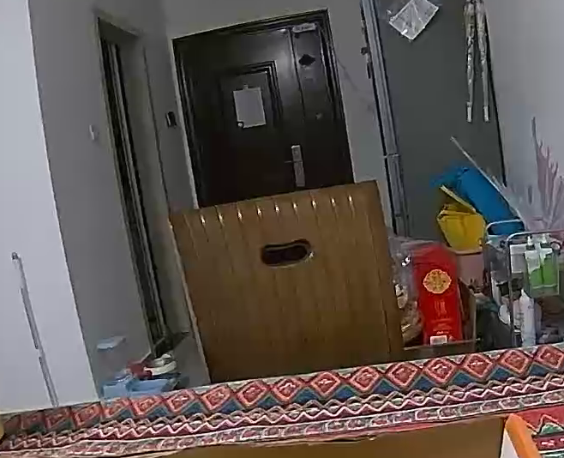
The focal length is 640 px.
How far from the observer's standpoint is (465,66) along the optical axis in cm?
289.2

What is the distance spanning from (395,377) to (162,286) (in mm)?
3488

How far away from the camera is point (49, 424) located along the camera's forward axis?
605mm

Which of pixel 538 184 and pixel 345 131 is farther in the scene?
pixel 345 131

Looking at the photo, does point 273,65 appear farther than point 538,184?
Yes

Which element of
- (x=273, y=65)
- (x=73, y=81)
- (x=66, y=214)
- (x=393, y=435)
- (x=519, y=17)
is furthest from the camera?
(x=273, y=65)

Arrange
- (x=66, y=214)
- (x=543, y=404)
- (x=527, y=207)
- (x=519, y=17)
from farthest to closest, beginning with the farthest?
(x=66, y=214) > (x=527, y=207) > (x=519, y=17) > (x=543, y=404)

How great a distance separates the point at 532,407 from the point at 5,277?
8.961ft

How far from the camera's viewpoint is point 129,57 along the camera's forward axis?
4030mm

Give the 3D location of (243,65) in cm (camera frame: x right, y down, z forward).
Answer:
(-30.2, -125.7, 476.8)

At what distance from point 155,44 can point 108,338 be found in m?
2.348

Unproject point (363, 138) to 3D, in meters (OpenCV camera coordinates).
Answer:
(0.599, -0.690, 4.750)

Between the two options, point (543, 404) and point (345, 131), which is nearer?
point (543, 404)

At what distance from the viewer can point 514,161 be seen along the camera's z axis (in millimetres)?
2651

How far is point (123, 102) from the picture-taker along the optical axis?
3813 mm

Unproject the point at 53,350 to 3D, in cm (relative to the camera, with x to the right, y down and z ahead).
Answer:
(-105.7, 51.9, 277.6)

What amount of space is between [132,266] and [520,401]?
3218 millimetres

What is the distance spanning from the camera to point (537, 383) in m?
0.504

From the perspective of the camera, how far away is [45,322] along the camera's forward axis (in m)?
2.762

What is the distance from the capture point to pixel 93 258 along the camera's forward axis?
118.58 inches

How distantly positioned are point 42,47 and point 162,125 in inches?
68.29

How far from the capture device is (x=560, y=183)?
79.93 inches

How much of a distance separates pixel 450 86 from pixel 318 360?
2121 mm
